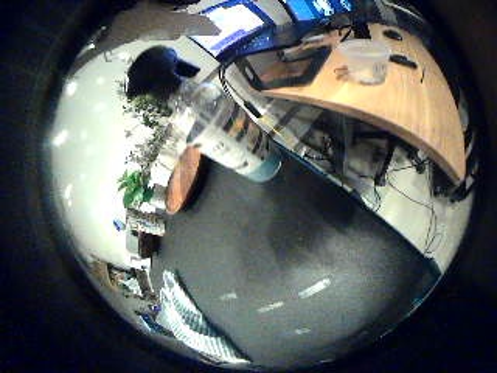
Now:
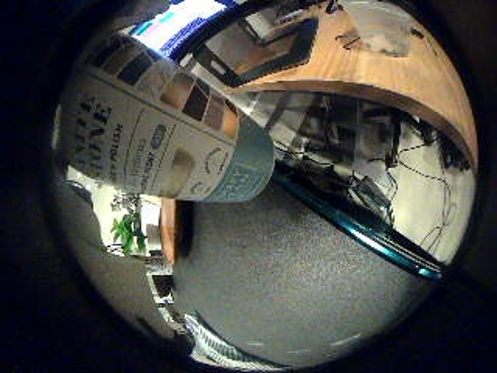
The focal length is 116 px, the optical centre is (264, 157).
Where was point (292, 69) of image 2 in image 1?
[301, 87]
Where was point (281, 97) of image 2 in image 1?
[293, 107]
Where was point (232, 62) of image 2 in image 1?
[259, 70]
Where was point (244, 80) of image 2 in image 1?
[265, 87]
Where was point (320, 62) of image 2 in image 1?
[319, 87]
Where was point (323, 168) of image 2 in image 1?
[317, 176]
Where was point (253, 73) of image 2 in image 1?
[273, 84]
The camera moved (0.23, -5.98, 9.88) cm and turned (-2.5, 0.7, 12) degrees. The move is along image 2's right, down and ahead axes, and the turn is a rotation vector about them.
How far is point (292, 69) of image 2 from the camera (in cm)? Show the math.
Match in image 1: (301, 87)
Lens distortion: too large to triangulate
Depth by eye: about 17.2 cm
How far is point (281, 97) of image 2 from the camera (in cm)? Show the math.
Match in image 1: (293, 107)
Lens distortion: small
With the camera's turn undone = (293, 107) rotated by (2.5, -0.7, -12) degrees = (280, 96)
Disparity in x = 280 - 281 = -1 px, too small to triangulate
Depth by eye: about 63.4 cm
